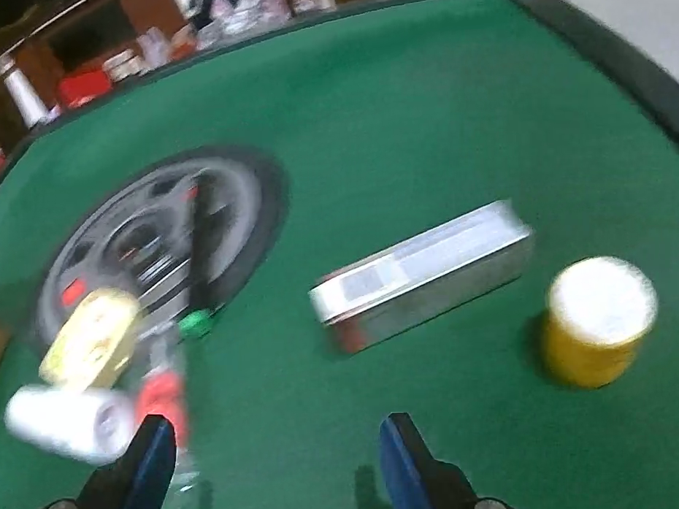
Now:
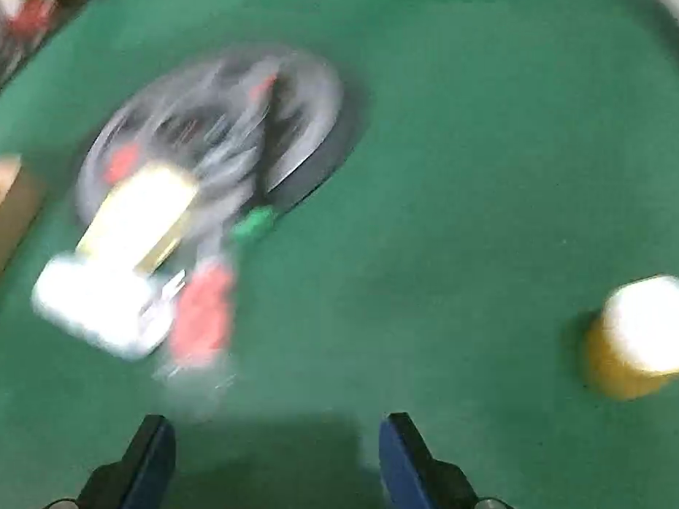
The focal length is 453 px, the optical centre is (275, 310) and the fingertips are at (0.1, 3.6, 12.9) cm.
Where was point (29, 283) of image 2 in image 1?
[3, 411]
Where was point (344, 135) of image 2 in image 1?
[270, 221]
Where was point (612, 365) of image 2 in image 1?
[568, 351]
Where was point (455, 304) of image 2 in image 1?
[404, 341]
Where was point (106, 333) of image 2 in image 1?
[74, 442]
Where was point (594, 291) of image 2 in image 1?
[541, 290]
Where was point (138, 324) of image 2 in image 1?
[99, 433]
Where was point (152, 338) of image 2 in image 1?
[118, 443]
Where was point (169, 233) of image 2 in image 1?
[121, 344]
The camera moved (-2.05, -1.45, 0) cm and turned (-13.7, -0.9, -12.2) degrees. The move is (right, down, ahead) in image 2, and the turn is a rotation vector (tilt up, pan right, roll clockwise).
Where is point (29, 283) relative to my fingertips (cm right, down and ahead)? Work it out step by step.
Match in image 1: (3, 411)
Lens distortion: too large to triangulate
Depth ≈ 27.8 cm
Right of the camera ≈ -16.9 cm
Down from the camera ≈ -1.8 cm
Offset = (right, down, depth) - fingertips = (-16.9, -1.8, 27.8) - (0.1, 3.6, 12.9) = (-17.0, -5.4, 14.9) cm
Between the fingers? no
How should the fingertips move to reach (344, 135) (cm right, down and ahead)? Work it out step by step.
Match in image 1: (270, 221)
Lens distortion: too large to triangulate
Depth ≈ 26.3 cm
Right of the camera ≈ 4.3 cm
Down from the camera ≈ -10.8 cm
Offset = (right, down, depth) - fingertips = (4.3, -10.8, 26.3) - (0.1, 3.6, 12.9) = (4.2, -14.4, 13.4) cm
Between the fingers? no
